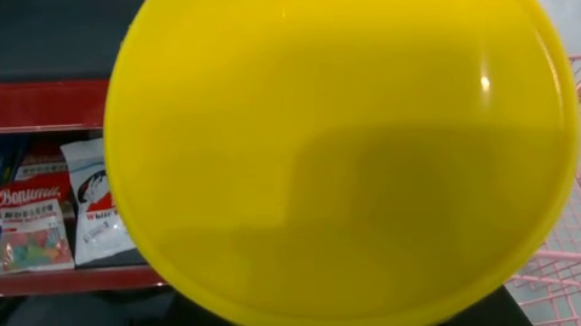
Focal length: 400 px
### Depth estimate for the spot at pixel [16, 23], please.
1) 35.4cm
2) 75.9cm
1) 35.4cm

### How far is the spot at pixel [69, 120] from where the picture was taken?
1) 31.0cm
2) 89.1cm
3) 62.7cm
4) 44.1cm
1) 31.0cm

### Which object, the spot at pixel [0, 28] or the spot at pixel [32, 325], has more distance to the camera?
1) the spot at pixel [32, 325]
2) the spot at pixel [0, 28]
1) the spot at pixel [32, 325]

### Estimate the camera's range to the spot at pixel [34, 321].
1) 45.5cm
2) 99.2cm
2) 99.2cm

### how far away is the spot at pixel [75, 261] from the camera in this shot
1) 127.2cm
2) 66.4cm
3) 34.7cm
2) 66.4cm

### Where along the depth axis is the spot at pixel [55, 92], counting from the camera?
1) 17.3cm
2) 52.5cm
3) 30.2cm
3) 30.2cm

### Determine the distance from the spot at pixel [75, 261] to the spot at pixel [0, 28].
1) 44.0cm
2) 20.1cm
3) 4.2cm
4) 9.2cm
1) 44.0cm

